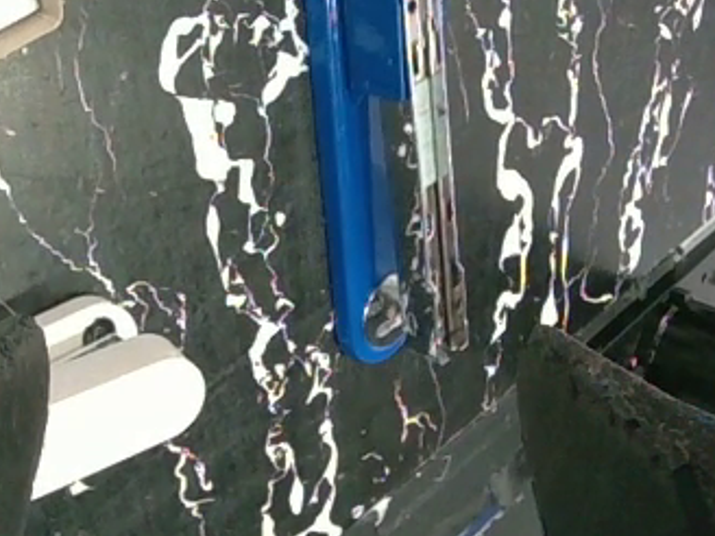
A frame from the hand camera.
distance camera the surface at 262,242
28.8cm
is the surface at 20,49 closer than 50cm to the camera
yes
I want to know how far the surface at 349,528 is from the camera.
37.7cm
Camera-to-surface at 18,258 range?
22.5cm
